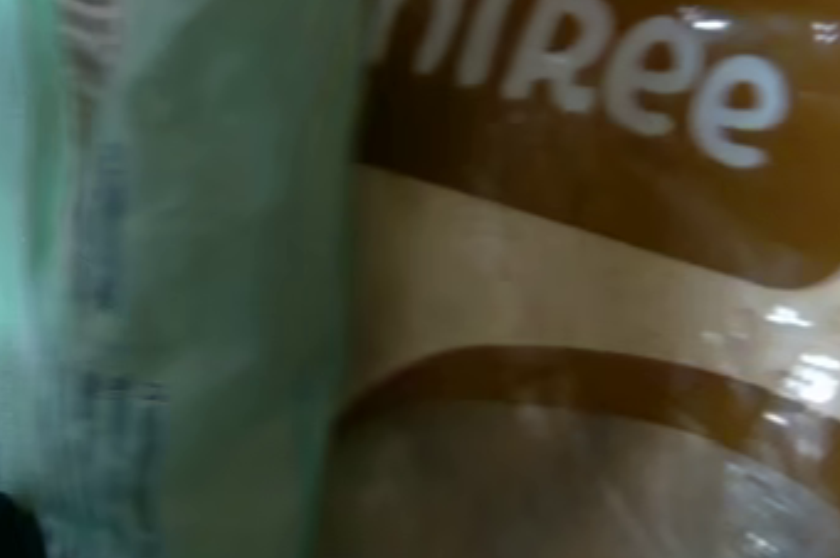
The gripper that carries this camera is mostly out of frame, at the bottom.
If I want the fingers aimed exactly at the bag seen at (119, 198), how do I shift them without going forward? 2.4 centimeters left, 4.6 centimeters up
